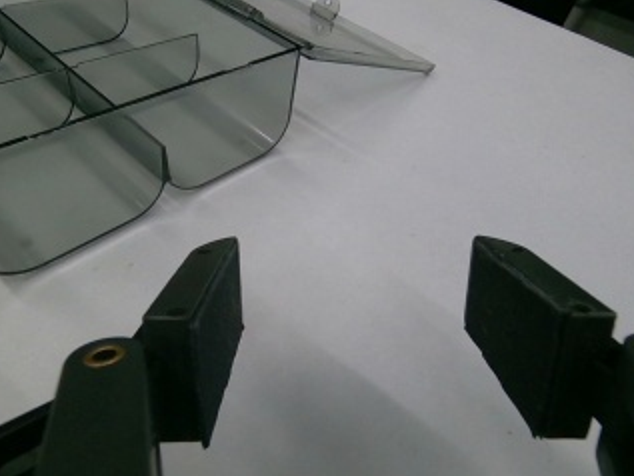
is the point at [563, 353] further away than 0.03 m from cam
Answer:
yes
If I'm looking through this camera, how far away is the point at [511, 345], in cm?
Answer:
8.2 cm
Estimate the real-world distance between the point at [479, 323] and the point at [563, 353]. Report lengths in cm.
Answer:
2.6 cm
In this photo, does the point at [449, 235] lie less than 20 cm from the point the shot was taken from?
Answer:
yes
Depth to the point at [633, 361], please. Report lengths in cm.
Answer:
6.2 cm
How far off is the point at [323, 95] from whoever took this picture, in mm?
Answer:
227 mm
